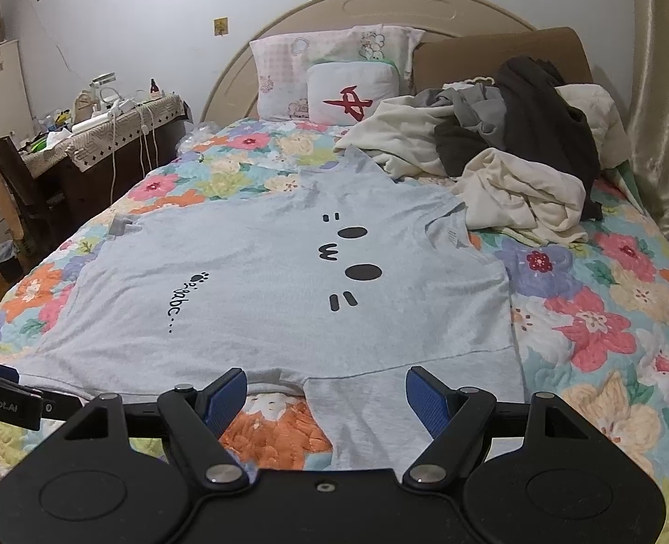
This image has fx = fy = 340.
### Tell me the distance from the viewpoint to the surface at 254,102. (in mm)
roughly 1328 millimetres

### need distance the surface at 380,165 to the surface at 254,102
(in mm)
roughly 852 millimetres

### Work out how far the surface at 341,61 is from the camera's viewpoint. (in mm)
roughly 1064 millimetres

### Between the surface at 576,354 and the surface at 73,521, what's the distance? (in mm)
roughly 443 millimetres

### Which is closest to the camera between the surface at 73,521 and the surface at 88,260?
the surface at 73,521

